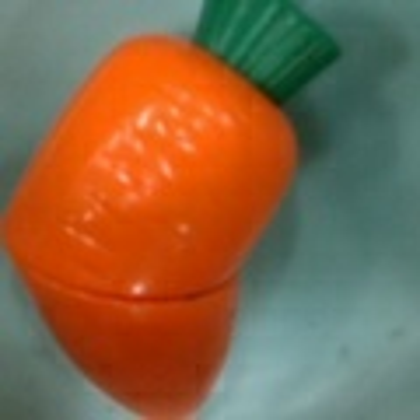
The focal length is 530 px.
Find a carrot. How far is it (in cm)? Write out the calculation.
Pixel: (131, 229)
Edge pixels: (45, 143), (264, 227)
Apparent span = √((264 - 45)² + (227 - 143)²) = 235 px
Actual span ≈ 3.3 cm
Distance from the camera = focal length × actual span / apparent span = 530 × 3.3 / 235 = 7.4 cm
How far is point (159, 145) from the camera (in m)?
0.069
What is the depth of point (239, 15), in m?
0.077
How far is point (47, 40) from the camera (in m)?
0.095
